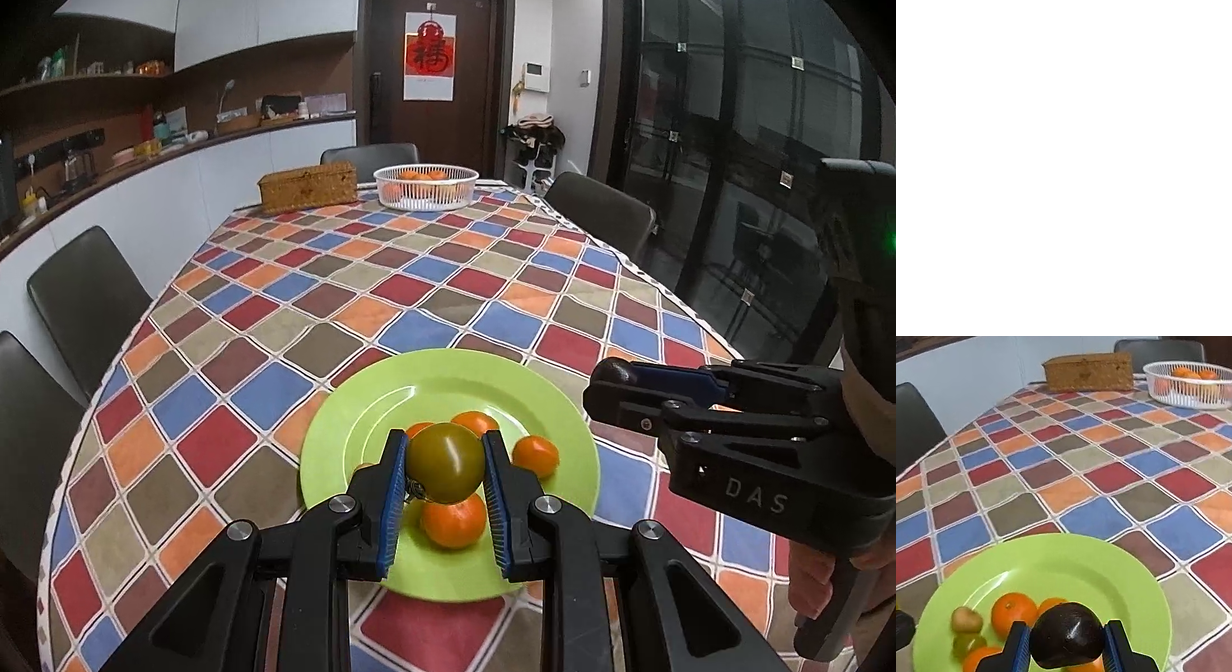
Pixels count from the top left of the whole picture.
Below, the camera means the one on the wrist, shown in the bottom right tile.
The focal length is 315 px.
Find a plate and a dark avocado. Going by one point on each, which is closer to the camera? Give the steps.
Plate: pixel (1113, 572), depth ≈ 28.4 cm
Dark avocado: pixel (1068, 636), depth ≈ 11.0 cm
Depths: 11.0 < 28.4
Closer to the camera: dark avocado
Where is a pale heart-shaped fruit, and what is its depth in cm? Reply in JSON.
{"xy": [965, 620], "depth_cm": 24.8}
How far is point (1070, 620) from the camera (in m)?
0.114
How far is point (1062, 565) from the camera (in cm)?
30.6
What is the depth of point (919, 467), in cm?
58.6
